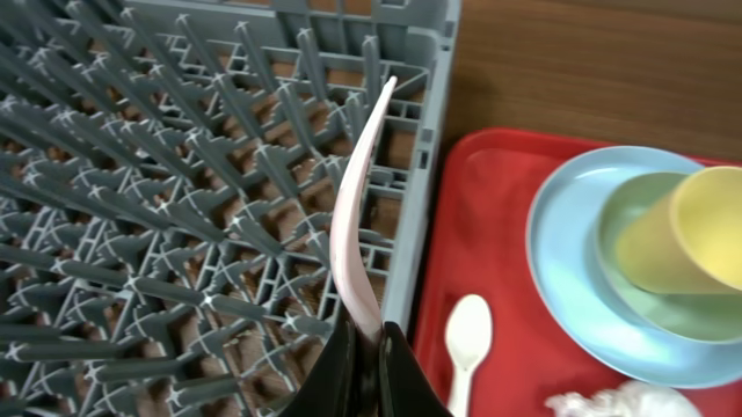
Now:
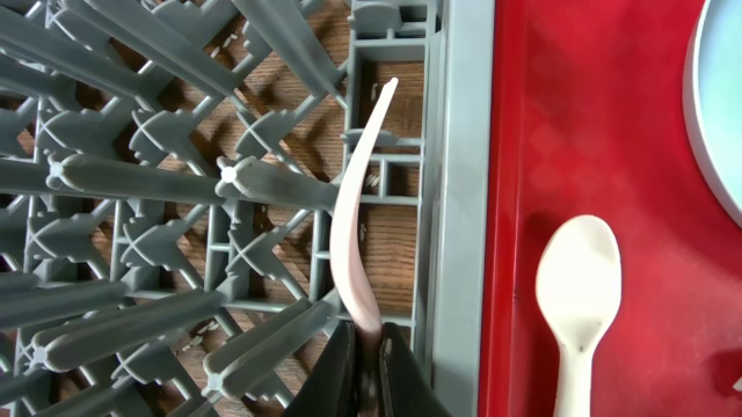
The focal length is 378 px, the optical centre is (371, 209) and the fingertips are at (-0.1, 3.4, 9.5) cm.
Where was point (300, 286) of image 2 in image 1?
[312, 313]
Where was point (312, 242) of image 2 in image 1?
[323, 288]
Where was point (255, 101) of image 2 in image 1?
[305, 204]
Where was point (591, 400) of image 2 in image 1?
[469, 400]
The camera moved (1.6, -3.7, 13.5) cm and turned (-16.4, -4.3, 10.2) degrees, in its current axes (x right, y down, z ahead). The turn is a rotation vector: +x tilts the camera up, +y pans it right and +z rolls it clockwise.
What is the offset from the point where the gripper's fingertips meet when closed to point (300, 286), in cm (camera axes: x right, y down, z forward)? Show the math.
Same point in image 1: (312, 313)
Lens distortion: small
Without the rotation = (312, 313) rotated by (16.4, 4.3, -10.2) degrees = (352, 208)
Shift in y = 208 - 286 = -78 px
Pixels from centre = 208 - 209 = -1 px
Depth = (focal length * move down - pixels from centre * move ahead) / shift = (378 * (-3.7) - (-1) * 13.5) / (-78) = (-1398.6 - (-13.5)) / (-78) = -1385.1 / (-78) = 17.8 cm
Right of the camera = (x - centre x) * depth / focal length = (300 - 371) * 17.8 / 378 = -3.3 cm
Down from the camera = (y - centre y) * depth / focal length = (286 - 209) * 17.8 / 378 = 3.6 cm
From the fingertips = (right, down, depth) - fingertips = (-3.3, 3.6, 17.8) - (-0.1, 3.4, 9.5) = (-3.2, 0.2, 8.3) cm
If I closed now, would that point be between the fingertips? no
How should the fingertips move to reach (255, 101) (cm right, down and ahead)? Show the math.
Same point in image 1: (305, 204)
Lens distortion: small
Without the rotation = (305, 204) rotated by (16.4, 4.3, -10.2) degrees = (322, 103)
Shift in x = 322 - 255 = 67 px
Pixels from centre = 322 - 371 = -49 px
Depth = (focal length * move right - pixels from centre * move ahead) / shift = (378 * 1.6 - (-49) * 13.5) / 67 = (604.8 - (-661.5)) / 67 = 1266.3 / 67 = 18.9 cm
Right of the camera = (x - centre x) * depth / focal length = (255 - 371) * 18.9 / 378 = -5.8 cm
Down from the camera = (y - centre y) * depth / focal length = (101 - 209) * 18.9 / 378 = -5.4 cm
From the fingertips = (right, down, depth) - fingertips = (-5.8, -5.4, 18.9) - (-0.1, 3.4, 9.5) = (-5.7, -8.8, 9.4) cm
If I closed now, would that point be between the fingertips? no
